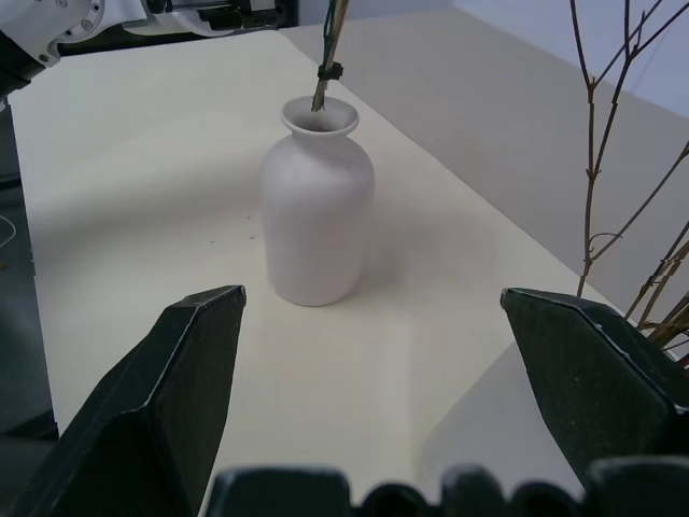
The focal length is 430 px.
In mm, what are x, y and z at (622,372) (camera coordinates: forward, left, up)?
(65, -44, -18)

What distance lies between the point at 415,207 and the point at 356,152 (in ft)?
0.580

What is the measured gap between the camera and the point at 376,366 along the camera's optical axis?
11.90 inches

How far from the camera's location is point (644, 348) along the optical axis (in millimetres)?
66

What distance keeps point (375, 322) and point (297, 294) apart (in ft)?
0.210

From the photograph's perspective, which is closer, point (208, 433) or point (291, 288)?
point (208, 433)

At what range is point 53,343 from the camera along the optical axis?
28.6 centimetres

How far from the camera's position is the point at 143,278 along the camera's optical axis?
1.098ft

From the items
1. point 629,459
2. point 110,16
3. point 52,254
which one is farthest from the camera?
point 52,254

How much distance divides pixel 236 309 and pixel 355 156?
0.197 meters

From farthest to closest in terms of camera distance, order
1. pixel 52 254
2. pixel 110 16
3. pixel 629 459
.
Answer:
pixel 52 254, pixel 110 16, pixel 629 459

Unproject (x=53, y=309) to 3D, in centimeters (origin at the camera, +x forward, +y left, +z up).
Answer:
(30.5, 20.8, -3.8)

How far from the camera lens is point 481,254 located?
398mm

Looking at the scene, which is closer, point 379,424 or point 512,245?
point 379,424

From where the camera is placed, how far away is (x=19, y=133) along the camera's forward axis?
18.09 inches

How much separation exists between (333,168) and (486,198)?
26.0cm

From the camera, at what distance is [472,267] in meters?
0.384

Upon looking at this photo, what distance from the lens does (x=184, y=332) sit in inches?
2.73

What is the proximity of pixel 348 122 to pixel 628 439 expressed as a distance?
0.228 m

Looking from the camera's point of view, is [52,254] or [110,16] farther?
[52,254]

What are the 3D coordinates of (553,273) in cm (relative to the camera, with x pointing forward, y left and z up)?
(39.0, -19.9, -1.5)

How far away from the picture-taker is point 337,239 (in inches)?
11.32

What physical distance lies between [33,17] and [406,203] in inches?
12.91
